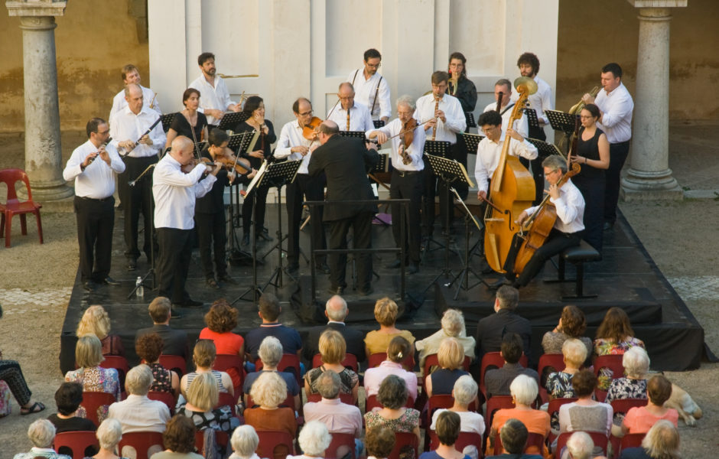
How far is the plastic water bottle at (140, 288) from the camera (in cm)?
2129.7
